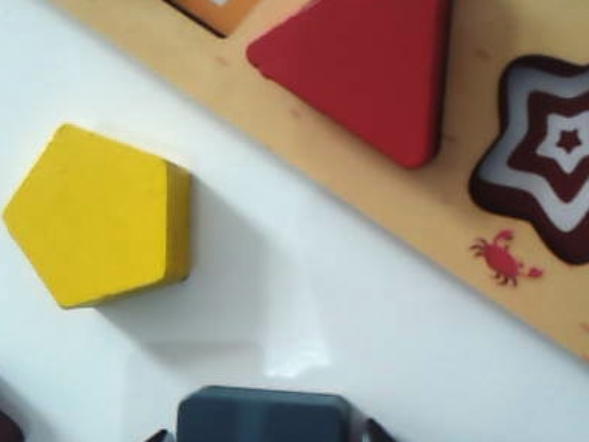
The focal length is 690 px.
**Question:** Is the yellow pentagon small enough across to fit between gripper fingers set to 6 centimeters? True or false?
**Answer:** True.

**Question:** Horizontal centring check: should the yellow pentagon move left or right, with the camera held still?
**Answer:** right

